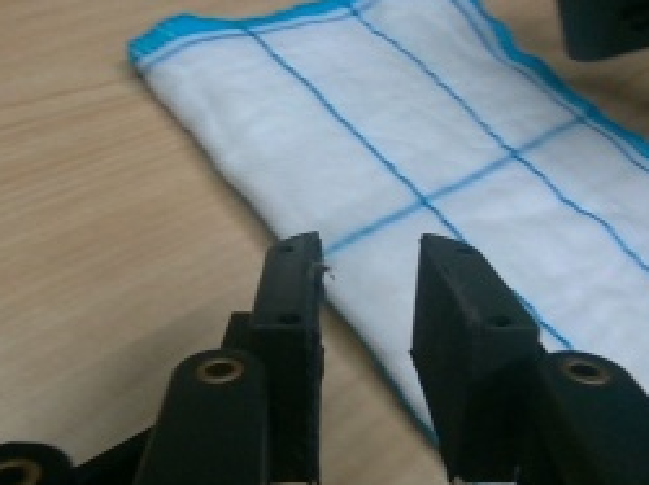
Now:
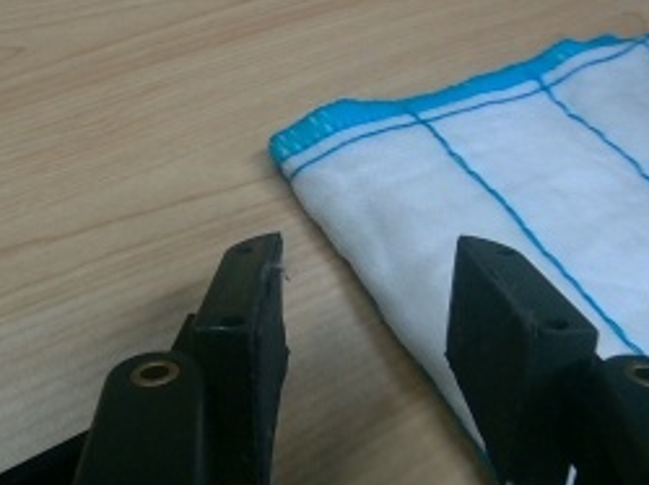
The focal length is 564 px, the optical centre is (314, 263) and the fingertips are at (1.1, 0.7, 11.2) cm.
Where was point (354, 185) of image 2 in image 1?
[193, 75]
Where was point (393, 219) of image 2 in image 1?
[226, 100]
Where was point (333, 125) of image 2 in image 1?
[176, 33]
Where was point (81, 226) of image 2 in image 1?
out of view
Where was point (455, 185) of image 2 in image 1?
[274, 76]
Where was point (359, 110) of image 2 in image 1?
[198, 23]
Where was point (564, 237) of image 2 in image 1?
[362, 111]
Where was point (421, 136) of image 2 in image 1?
[248, 42]
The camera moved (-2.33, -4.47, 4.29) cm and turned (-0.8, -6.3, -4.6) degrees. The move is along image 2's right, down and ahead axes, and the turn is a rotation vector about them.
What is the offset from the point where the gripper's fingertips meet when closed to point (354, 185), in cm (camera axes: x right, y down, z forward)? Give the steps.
Match in image 1: (193, 75)
Lens distortion: small
Corrected for the turn = (193, 75) rotated by (0.8, 6.3, 4.6) degrees = (272, 63)
Disparity in y = 63 - 185 = -122 px
Pixels from centre = 63 - 263 = -200 px
Depth = (focal length · move down - pixels from centre · move ahead) / disparity = (564 · (-4.47) - (-200) · 4.29) / (-122) = (-2521.08 - (-858)) / (-122) = -1663.08 / (-122) = 13.6 cm
Right of the camera = (x - centre x) · depth / focal length = (354 - 314) · 13.6 / 564 = 1.0 cm
Down from the camera = (y - centre y) · depth / focal length = (185 - 263) · 13.6 / 564 = -1.9 cm
Offset = (right, down, depth) - fingertips = (1.0, -1.9, 13.6) - (1.1, 0.7, 11.2) = (-0.1, -2.6, 2.4) cm
Between the fingers? no
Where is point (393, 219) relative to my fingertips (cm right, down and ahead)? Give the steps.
Match in image 1: (226, 100)
Lens distortion: small
Corrected for the turn = (226, 100) rotated by (0.8, 6.3, 4.6) degrees = (302, 89)
Disparity in y = 89 - 219 = -130 px
Pixels from centre = 89 - 263 = -174 px
Depth = (focal length · move down - pixels from centre · move ahead) / disparity = (564 · (-4.47) - (-174) · 4.29) / (-130) = (-2521.08 - (-746.46)) / (-130) = -1774.62 / (-130) = 13.7 cm
Right of the camera = (x - centre x) · depth / focal length = (393 - 314) · 13.7 / 564 = 1.9 cm
Down from the camera = (y - centre y) · depth / focal length = (219 - 263) · 13.7 / 564 = -1.1 cm
Offset = (right, down, depth) - fingertips = (1.9, -1.1, 13.7) - (1.1, 0.7, 11.2) = (0.8, -1.8, 2.5) cm
Between the fingers? no
